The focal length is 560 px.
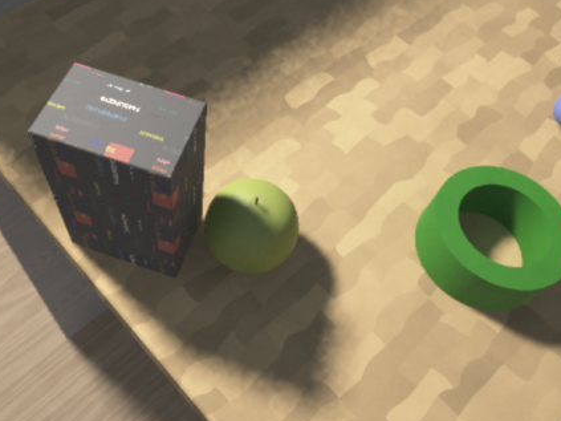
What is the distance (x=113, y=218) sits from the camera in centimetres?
39.5

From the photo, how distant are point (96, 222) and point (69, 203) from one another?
0.025 metres

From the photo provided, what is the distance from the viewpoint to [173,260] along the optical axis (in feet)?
1.402

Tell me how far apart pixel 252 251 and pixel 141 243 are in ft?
0.277

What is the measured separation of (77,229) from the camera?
0.431m

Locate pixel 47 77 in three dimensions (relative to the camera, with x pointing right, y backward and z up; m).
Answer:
(-0.233, -0.541, 0.133)

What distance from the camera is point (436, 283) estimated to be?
0.485 metres

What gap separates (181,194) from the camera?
36.9 cm

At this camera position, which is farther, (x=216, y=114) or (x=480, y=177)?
(x=216, y=114)

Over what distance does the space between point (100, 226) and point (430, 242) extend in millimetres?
266

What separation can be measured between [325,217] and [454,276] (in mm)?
117

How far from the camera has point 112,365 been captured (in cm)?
129.6

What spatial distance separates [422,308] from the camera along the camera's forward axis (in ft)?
1.559

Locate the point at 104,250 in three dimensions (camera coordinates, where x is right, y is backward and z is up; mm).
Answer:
(-145, -451, -33)

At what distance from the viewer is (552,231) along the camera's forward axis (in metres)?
0.472
